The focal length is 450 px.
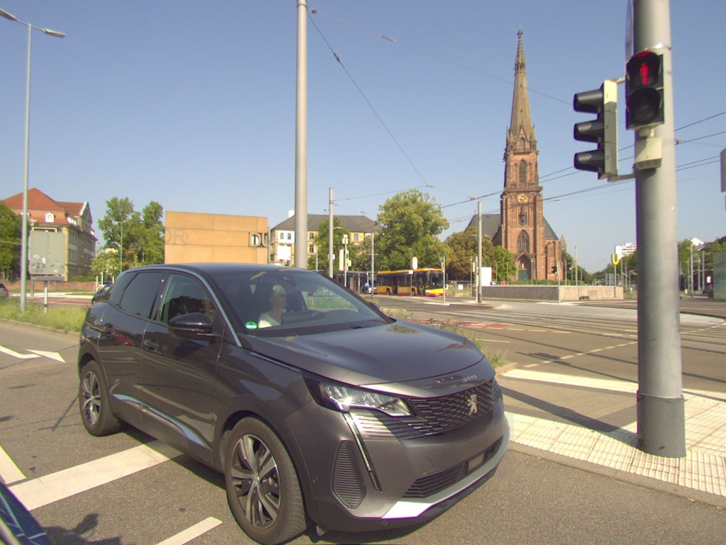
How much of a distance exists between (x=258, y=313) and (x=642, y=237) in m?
3.67

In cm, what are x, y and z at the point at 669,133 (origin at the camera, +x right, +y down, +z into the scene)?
(246, -109, 366)

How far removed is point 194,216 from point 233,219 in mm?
3401

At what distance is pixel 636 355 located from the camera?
31.0 ft

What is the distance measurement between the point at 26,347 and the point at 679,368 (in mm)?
13514

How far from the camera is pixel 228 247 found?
42059 millimetres

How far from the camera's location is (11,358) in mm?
8758

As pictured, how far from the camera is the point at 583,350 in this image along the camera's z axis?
10.2 meters

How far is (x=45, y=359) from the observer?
8.51 metres

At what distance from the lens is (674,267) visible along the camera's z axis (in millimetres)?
3635

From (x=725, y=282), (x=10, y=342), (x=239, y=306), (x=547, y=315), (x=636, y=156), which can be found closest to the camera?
(x=636, y=156)

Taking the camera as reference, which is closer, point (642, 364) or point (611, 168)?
point (611, 168)

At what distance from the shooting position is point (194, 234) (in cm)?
4099

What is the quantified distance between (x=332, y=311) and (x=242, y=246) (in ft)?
131

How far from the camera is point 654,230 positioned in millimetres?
3744

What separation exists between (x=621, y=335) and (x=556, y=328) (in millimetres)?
2652

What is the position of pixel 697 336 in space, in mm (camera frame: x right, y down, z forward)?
(9499, 1772, 12964)

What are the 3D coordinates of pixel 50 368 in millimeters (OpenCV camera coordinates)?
(-5335, 1579, 7660)

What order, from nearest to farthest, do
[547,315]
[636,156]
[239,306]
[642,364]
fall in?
[636,156], [239,306], [642,364], [547,315]

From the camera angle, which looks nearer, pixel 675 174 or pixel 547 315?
pixel 675 174

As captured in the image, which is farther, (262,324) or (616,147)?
(262,324)

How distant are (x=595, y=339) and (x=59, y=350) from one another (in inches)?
511

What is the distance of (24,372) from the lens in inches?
285
